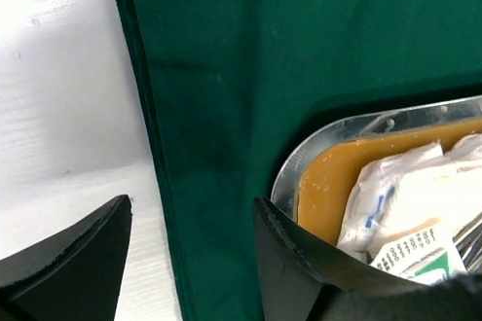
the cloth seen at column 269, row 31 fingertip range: 0.07 m
